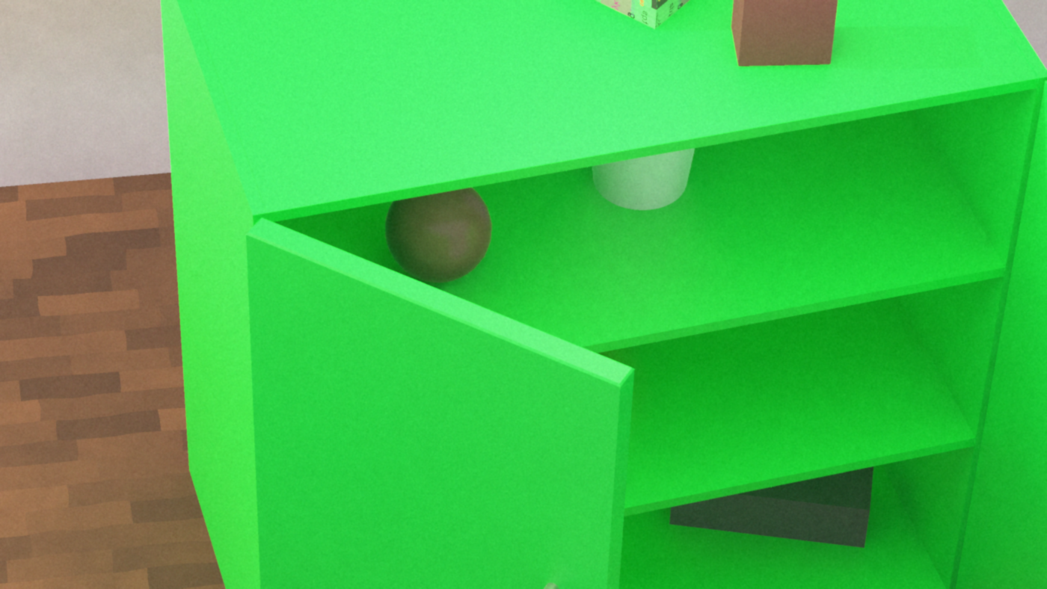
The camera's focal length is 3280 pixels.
estimated depth of pixel (683, 77) (centimetres): 167
camera-to-ball seen at (439, 234) distance (centimetres): 171
distance pixel (683, 77) to pixel (31, 174) (centimetres): 79
pixel (537, 371) distance from viewpoint (centimetres): 153
viewer distance to pixel (31, 174) (centimetres): 233
camera range to pixel (67, 406) (centimetres): 205
